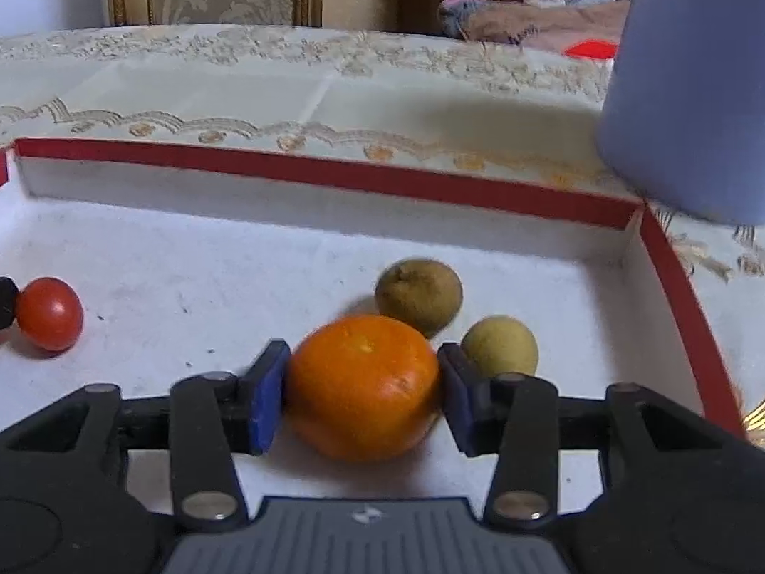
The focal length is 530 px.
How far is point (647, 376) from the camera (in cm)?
17.2
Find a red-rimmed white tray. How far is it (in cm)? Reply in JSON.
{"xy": [196, 256], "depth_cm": 22.1}
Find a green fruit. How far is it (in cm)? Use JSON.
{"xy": [417, 291], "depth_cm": 17.7}
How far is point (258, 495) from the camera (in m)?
0.136
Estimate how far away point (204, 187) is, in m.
0.237
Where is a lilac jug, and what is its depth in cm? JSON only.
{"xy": [719, 95], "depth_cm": 24.7}
